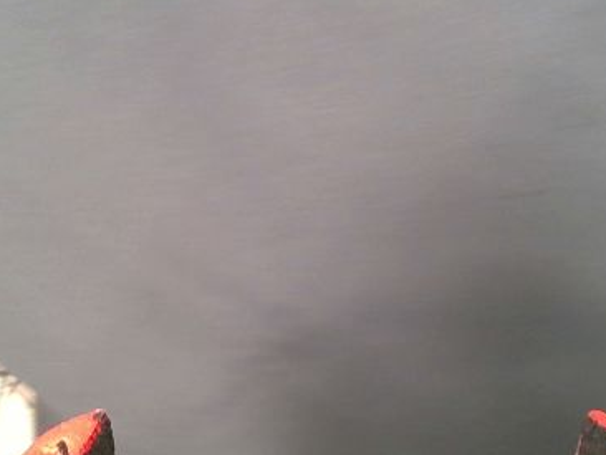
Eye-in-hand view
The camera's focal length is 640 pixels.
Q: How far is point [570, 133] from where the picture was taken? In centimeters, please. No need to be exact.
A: Approximately 16 centimeters.
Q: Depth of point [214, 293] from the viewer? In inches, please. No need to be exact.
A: Approximately 8 inches.
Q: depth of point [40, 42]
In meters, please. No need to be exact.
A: Approximately 0.19 meters.
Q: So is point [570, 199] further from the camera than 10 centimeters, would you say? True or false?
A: True.
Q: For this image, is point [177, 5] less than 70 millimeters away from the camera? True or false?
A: False.
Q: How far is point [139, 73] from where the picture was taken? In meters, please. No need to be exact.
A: Approximately 0.19 meters.
